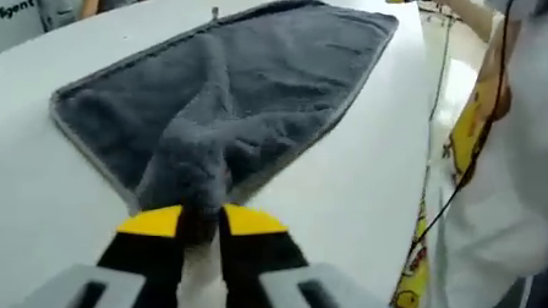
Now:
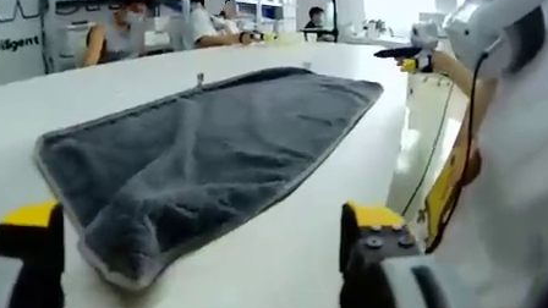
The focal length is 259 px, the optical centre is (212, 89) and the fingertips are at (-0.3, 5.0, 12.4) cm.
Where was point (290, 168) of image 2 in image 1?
[331, 96]
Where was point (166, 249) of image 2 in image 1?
[229, 192]
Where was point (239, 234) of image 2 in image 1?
[296, 167]
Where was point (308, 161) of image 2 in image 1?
[348, 89]
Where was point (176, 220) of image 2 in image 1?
[238, 158]
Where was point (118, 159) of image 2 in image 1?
[146, 103]
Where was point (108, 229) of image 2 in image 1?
[165, 183]
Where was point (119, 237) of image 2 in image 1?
[181, 191]
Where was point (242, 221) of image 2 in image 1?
[297, 153]
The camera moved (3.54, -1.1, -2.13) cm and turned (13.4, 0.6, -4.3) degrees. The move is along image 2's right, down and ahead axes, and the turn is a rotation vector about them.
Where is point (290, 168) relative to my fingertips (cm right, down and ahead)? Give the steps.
In image 1: (331, 96)
Lens distortion: too large to triangulate
Estimated depth ≈ 26.2 cm
Right of the camera ≈ 8.4 cm
Down from the camera ≈ 8.5 cm
From the fingertips = (right, down, depth) - fingertips = (8.4, 8.5, 26.2) - (-0.3, 5.0, 12.4) = (8.7, 3.5, 13.8) cm
If I closed now, would that point be between the fingertips? no
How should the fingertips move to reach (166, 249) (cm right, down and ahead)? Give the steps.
In image 1: (229, 192)
Lens distortion: too large to triangulate
Estimated depth ≈ 16.1 cm
Right of the camera ≈ -3.4 cm
Down from the camera ≈ 11.7 cm
From the fingertips = (right, down, depth) - fingertips = (-3.4, 11.7, 16.1) - (-0.3, 5.0, 12.4) = (-3.1, 6.7, 3.7) cm
If I closed now, would that point be between the fingertips? no
